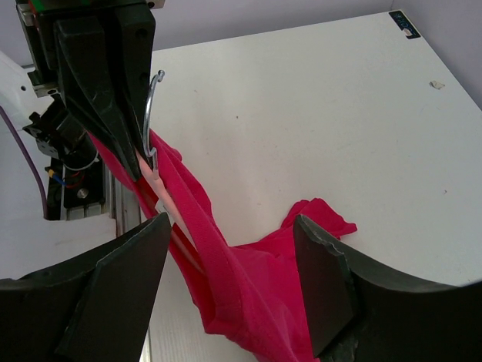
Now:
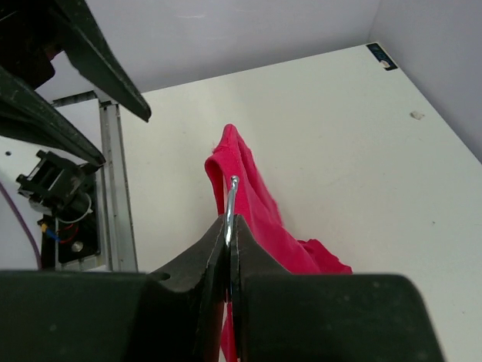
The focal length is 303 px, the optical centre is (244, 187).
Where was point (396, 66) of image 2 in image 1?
[418, 35]
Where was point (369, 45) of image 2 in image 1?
[392, 13]
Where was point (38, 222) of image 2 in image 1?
[46, 169]
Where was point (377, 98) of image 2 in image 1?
[396, 66]
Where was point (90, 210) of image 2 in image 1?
[97, 159]
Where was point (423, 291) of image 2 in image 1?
[428, 257]
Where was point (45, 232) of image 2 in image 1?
[52, 178]
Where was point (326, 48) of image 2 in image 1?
[346, 15]
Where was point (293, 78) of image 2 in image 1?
[310, 43]
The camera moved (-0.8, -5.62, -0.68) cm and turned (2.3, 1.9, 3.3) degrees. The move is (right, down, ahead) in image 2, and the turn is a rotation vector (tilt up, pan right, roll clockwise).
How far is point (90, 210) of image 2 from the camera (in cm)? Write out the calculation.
In image 1: (97, 159)
Lens distortion: small
Corrected for the turn = (97, 159) rotated by (-2.3, -1.9, -3.3) degrees = (84, 180)
Shift in y = 180 − 210 = -30 px
Pixels from centre = 180 − 187 = -7 px
Depth = (focal length × move down − pixels from centre × move ahead) ÷ shift = (303 × (-5.62) − (-7) × (-0.68)) ÷ (-30) = (-1702.86 − 4.76) ÷ (-30) = -1707.62 ÷ (-30) = 56.9 cm
